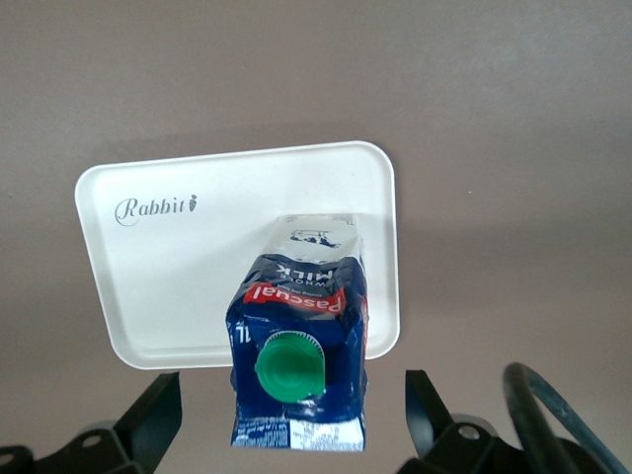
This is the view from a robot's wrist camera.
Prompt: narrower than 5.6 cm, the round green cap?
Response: yes

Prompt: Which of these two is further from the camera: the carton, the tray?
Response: the tray

